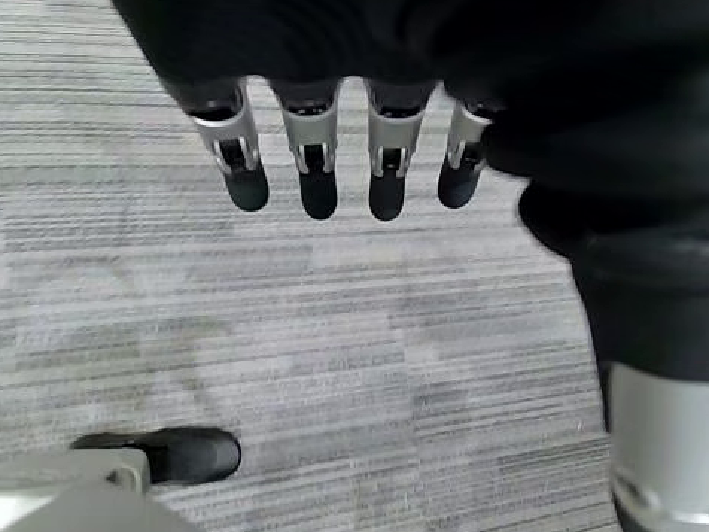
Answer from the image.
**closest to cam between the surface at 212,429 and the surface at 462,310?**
the surface at 212,429

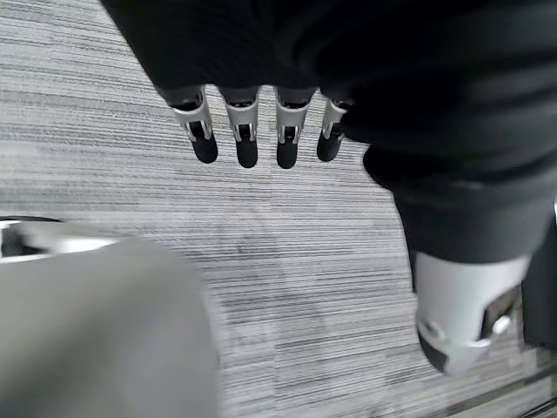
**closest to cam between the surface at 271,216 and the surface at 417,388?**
the surface at 271,216

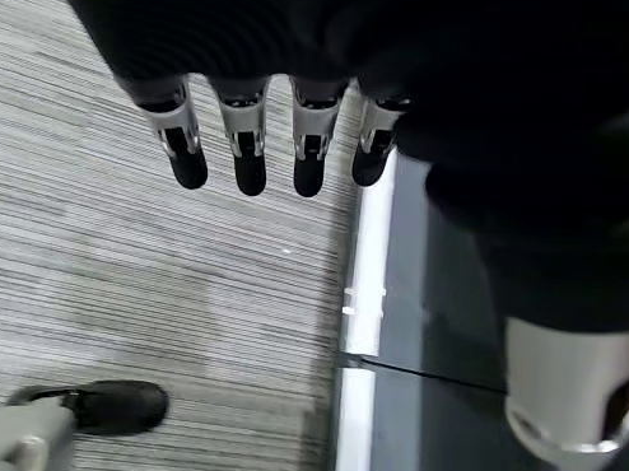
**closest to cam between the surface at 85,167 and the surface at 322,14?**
the surface at 322,14

